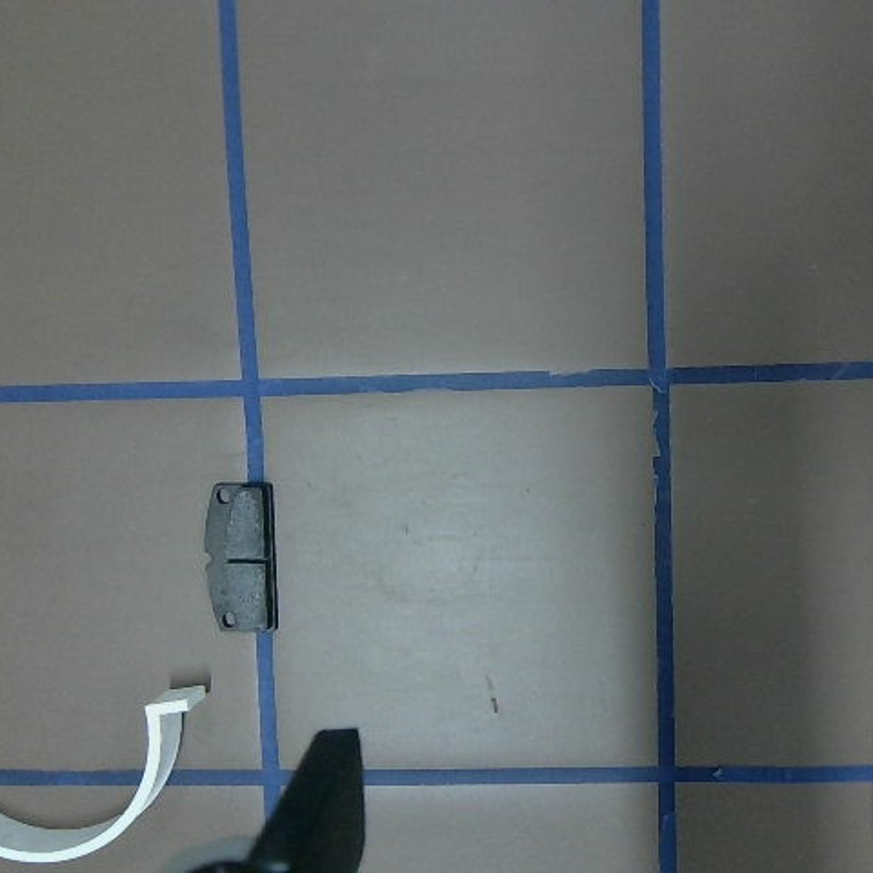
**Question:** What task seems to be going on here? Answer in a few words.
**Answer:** Picking up objects with a gripper

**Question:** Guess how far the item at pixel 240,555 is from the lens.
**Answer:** 50 cm

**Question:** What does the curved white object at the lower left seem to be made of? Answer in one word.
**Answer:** Plastic

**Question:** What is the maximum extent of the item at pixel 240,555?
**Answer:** 9 cm

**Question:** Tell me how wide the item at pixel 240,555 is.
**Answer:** 4 cm

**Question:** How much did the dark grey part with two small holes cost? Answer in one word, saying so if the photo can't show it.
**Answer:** Unknown

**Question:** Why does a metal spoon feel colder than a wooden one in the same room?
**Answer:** Metal conducts heat away from your hand faster than wood does.

